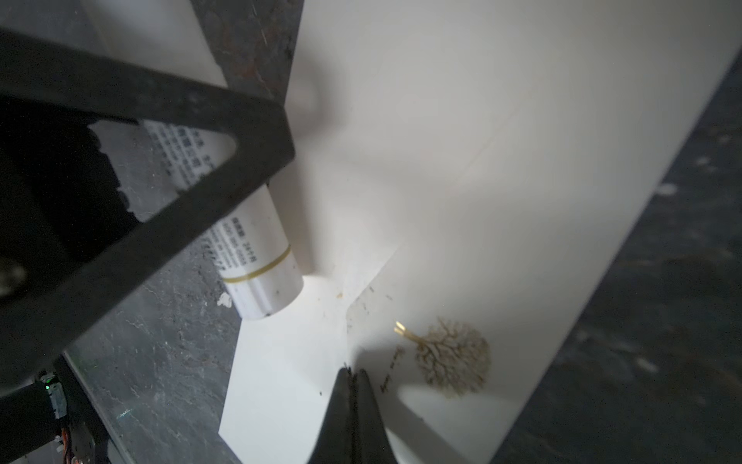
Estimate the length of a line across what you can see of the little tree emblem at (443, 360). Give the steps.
Actual size ≈ 2.4 cm
Edges: (439, 317), (447, 396)
Size in pixels = √((447 - 439)² + (396 - 317)²) = 79 px
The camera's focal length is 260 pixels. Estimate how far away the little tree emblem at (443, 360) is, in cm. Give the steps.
Depth = focal length × actual size / size in pixels = 260 × 2.4 / 79 = 7.9 cm
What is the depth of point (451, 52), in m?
0.068
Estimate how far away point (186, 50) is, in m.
0.067
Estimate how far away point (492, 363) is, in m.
0.074
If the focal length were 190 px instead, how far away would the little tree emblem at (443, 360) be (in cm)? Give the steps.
Depth = focal length × actual size / size in pixels = 190 × 2.4 / 79 = 5.8 cm
